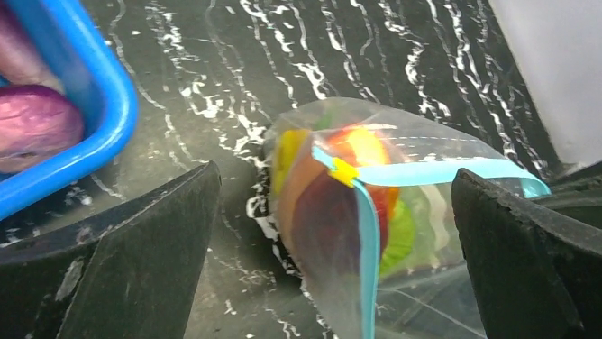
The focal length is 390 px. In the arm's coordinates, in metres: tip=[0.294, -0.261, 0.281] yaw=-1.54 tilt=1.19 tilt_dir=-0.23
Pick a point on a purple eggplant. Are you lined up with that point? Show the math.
Purple eggplant: at (23, 123)
Going straight down, the gripper lands at: (188, 201)
Offset right in the picture: about -0.126 m
Offset up in the picture: about 0.045 m
Picture right, in the arm's axes = (cos(yaw), sin(yaw)) = (cos(-1.54), sin(-1.54)) = (0.031, -1.000)
Picture up, in the arm's axes = (-sin(yaw), cos(yaw)) = (1.000, 0.031)
Move = offset right * picture right + offset up * picture up = -0.126 * (0.031, -1.000) + 0.045 * (1.000, 0.031) = (0.041, 0.127) m
Goal = tip + move = (0.294, -0.261) + (0.041, 0.127) = (0.335, -0.134) m
Length of the move = sqrt(0.041^2 + 0.127^2) = 0.133 m
Lined up (within 0.02 m)? 0.133 >= 0.02, so no
